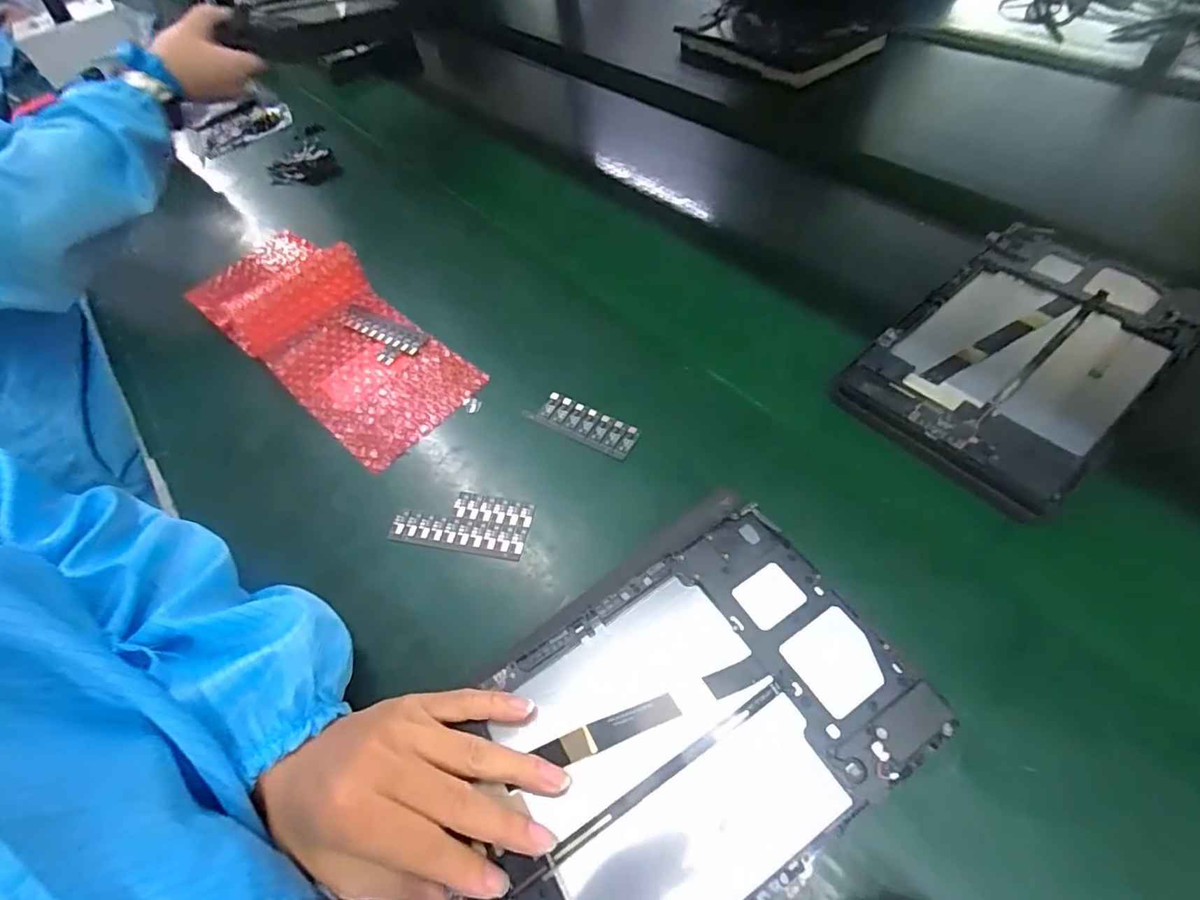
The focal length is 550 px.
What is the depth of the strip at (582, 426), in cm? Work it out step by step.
Edge pixels: (540, 405), (633, 447)
Real size: about 7.8 cm
Apparent size = sqrt((633 - 540)^2 + (447 - 405)^2) = 102 px
Distance = focal length * real size / apparent size = 550 * 7.8 / 102 = 42.1 cm
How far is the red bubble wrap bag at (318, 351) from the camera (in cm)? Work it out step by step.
Edge pixels: (246, 254), (433, 428)
Real size: about 22.7 cm
Apparent size = sqrt((433 - 246)^2 + (428 - 254)^2) = 255 px
Distance = focal length * real size / apparent size = 550 * 22.7 / 255 = 49.0 cm
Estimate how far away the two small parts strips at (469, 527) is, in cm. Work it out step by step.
Edge pixels: (395, 515), (527, 538)
Real size: about 9.4 cm
Apparent size = sqrt((527 - 395)^2 + (538 - 515)^2) = 134 px
Distance = focal length * real size / apparent size = 550 * 9.4 / 134 = 38.6 cm
